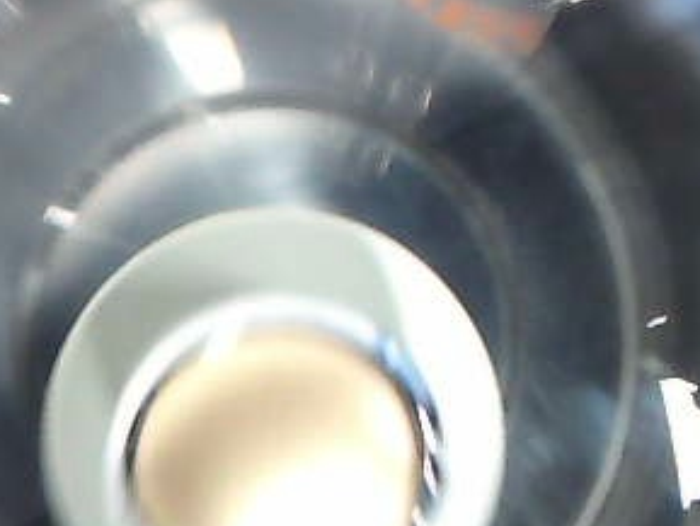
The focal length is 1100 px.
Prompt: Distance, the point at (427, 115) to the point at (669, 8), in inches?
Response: 3.7 inches.

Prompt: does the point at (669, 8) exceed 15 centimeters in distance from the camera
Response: Yes.

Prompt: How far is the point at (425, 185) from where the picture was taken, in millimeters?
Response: 299 millimeters.

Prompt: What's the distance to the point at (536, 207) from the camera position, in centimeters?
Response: 29.9 centimeters.

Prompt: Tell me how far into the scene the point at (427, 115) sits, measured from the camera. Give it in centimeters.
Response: 29.3 centimeters.

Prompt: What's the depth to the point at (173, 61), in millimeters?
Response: 269 millimeters.

